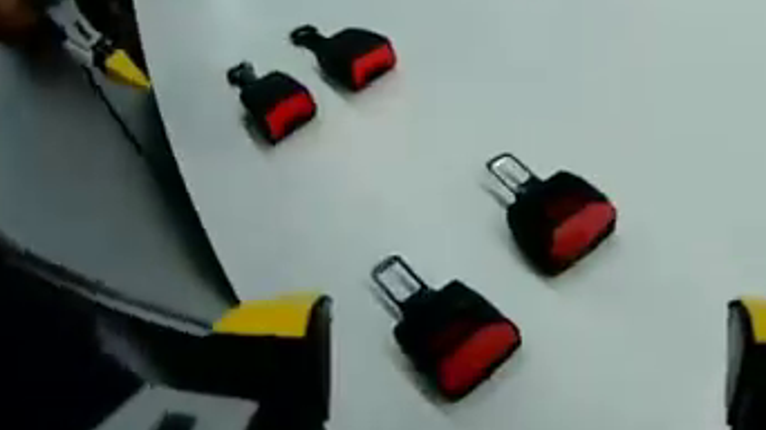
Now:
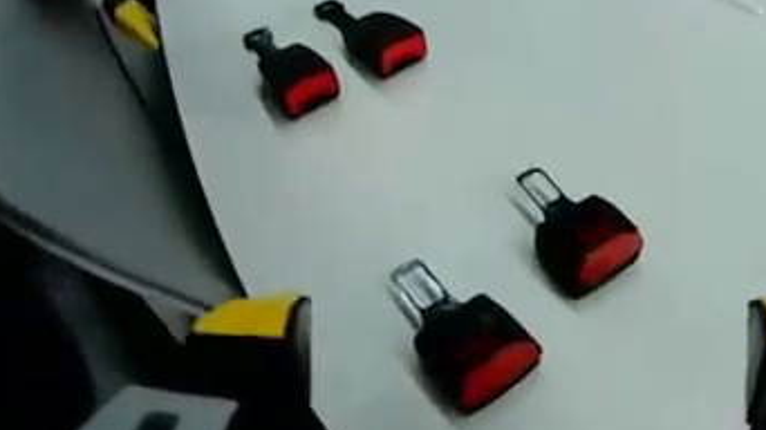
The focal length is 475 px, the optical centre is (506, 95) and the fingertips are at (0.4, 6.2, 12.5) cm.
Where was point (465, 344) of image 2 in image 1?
[441, 332]
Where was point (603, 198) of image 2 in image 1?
[570, 172]
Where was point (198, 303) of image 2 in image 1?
[199, 323]
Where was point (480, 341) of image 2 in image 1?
[456, 327]
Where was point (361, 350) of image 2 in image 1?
[350, 345]
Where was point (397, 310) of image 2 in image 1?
[379, 305]
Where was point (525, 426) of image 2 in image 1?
[510, 408]
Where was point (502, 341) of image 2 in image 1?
[478, 325]
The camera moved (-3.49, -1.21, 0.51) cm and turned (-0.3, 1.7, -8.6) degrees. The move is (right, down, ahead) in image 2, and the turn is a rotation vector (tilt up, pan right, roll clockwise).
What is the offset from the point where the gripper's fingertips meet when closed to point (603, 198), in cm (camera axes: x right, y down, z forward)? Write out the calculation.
Match in image 1: (570, 172)
Lens distortion: small
With the camera's turn undone = (570, 172) rotated by (0.3, -1.7, 8.6) degrees = (544, 177)
Shift in x = 544 - 603 = -59 px
Pixels from centre = 544 - 506 = 38 px
Depth = (focal length * move right - pixels from centre * move ahead) / shift = (475 * (-3.49) - 38 * 0.51) / (-59) = (-1657.75 - 19.38) / (-59) = -1677.13 / (-59) = 28.4 cm
Right of the camera: about 6.0 cm
Down from the camera: about 6.4 cm
Offset = (right, down, depth) - fingertips = (6.0, 6.4, 28.4) - (0.4, 6.2, 12.5) = (5.6, 0.2, 15.9) cm
Is that point where the fingertips would close? no
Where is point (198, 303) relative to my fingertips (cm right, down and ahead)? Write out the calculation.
Match in image 1: (199, 323)
Lens distortion: too large to triangulate
Estimated depth: about 19.7 cm
Right of the camera: about -16.5 cm
Down from the camera: about 11.2 cm
Offset = (right, down, depth) - fingertips = (-16.5, 11.2, 19.7) - (0.4, 6.2, 12.5) = (-16.9, 5.0, 7.2) cm
Is that point where the fingertips would close? no
